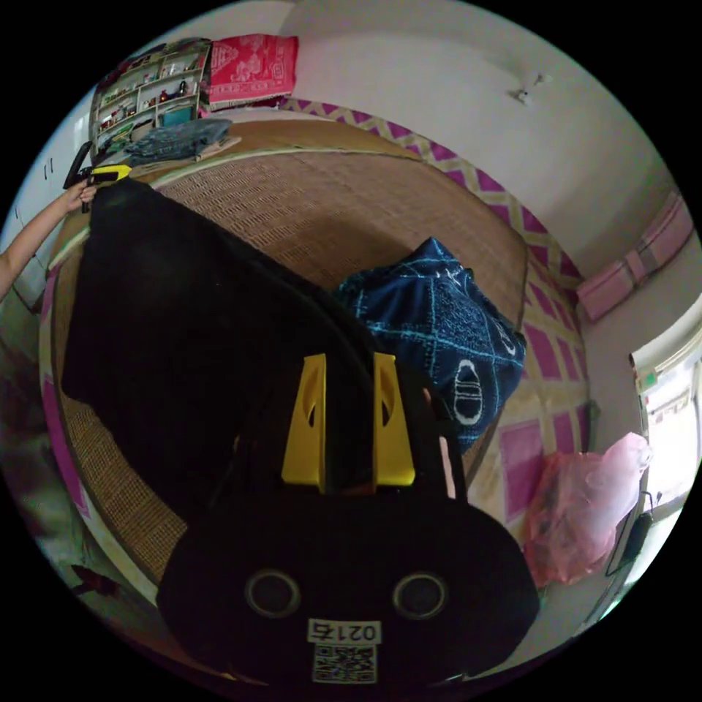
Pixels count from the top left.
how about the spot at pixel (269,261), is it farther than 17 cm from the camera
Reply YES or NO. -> YES.
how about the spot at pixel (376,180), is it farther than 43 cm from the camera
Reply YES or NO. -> YES.
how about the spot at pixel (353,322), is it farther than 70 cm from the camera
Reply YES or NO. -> NO.
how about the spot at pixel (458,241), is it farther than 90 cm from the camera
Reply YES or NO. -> NO.
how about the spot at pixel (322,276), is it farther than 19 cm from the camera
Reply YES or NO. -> YES.
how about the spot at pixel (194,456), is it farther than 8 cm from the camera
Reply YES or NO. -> YES.
